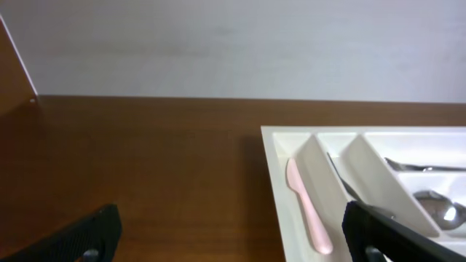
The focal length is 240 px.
1. How far does the pink knife at [309, 211] sit to either side of the jaws? Use a full sentence.
The side offset from the fingertips to the pink knife at [309, 211] works out to 107 mm to the right.
2. How far in front of the tool tip does the pink knife at [309, 211] sit along the gripper's pointing direction, ignoring sideways offset? Use a full sentence.
Along where the gripper points, the separation between its tips and the pink knife at [309, 211] is 178 mm.
